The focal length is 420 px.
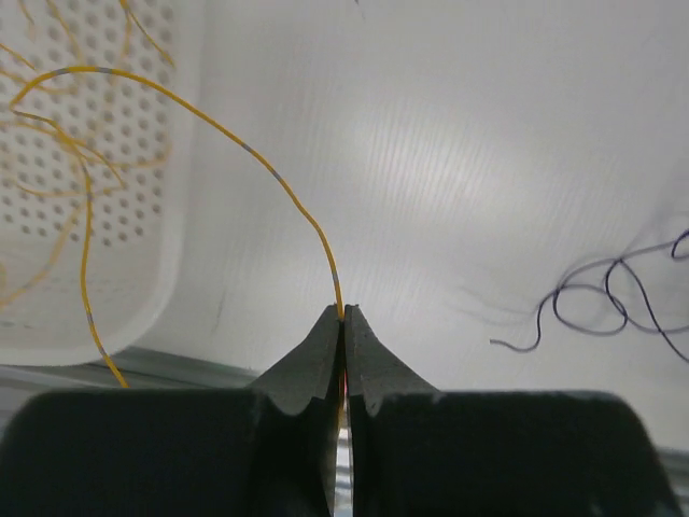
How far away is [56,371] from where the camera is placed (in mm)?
335

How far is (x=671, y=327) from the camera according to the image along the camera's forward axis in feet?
1.11

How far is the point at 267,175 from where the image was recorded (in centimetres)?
28.9

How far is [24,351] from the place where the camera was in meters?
0.27

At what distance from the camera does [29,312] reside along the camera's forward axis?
0.28 meters

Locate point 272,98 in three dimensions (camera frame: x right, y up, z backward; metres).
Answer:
(-0.040, 0.109, -0.272)

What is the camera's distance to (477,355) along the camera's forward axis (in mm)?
343

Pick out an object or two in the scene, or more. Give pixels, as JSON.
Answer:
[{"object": "yellow cable", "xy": [276, 172]}]

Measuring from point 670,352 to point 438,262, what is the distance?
0.736 ft

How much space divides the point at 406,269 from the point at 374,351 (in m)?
0.22

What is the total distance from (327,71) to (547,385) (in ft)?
1.00

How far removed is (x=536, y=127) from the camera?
282 millimetres

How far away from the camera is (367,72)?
26.8 cm

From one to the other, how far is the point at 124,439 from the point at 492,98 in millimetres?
299

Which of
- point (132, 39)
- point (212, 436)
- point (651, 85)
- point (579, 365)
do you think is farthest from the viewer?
point (579, 365)

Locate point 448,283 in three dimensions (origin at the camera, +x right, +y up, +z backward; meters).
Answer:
(0.087, -0.013, -0.320)

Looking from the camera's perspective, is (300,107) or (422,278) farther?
(422,278)

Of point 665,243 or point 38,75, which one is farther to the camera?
point 665,243
